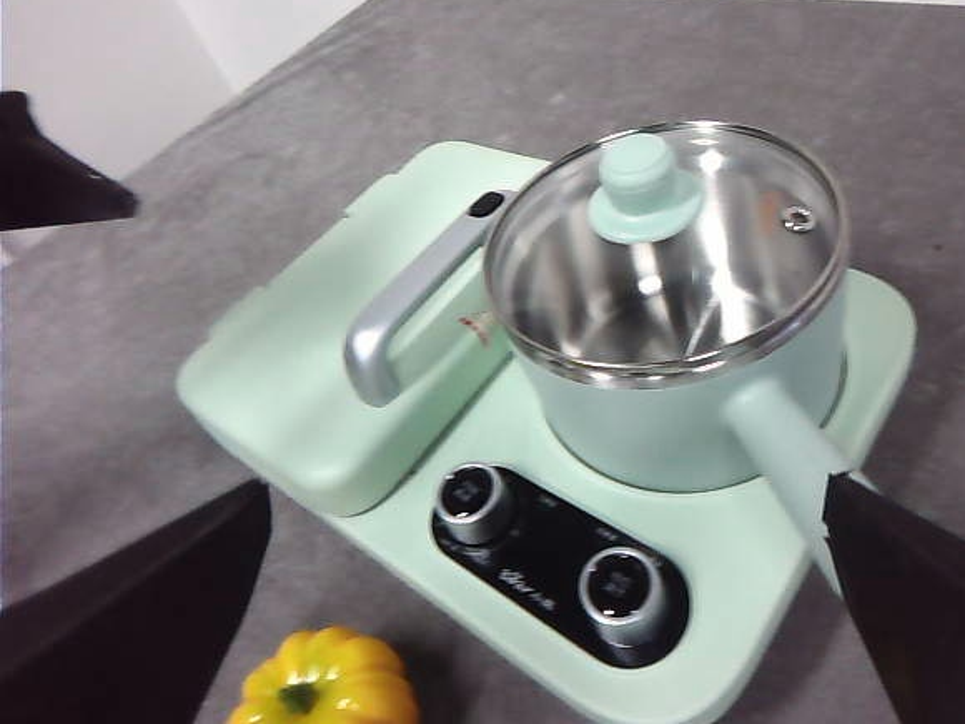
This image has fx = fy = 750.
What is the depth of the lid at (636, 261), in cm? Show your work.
Real size ≈ 14.6 cm
Edge pixels: (493, 303), (842, 203)
Size in pixels = √((842 − 493)² + (303 − 203)²) = 363 px
Distance = focal length × real size / size in pixels = 750 × 14.6 / 363 = 30.2 cm
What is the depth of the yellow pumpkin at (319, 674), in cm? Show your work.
Real size ≈ 7.0 cm
Edge pixels: (250, 674), (403, 674)
Size in pixels = 403 − 250 = 153 px
Distance = focal length × real size / size in pixels = 750 × 7.0 / 153 = 34.3 cm
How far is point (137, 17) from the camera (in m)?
1.384
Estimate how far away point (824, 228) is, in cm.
29.6
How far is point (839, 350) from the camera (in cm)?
32.5
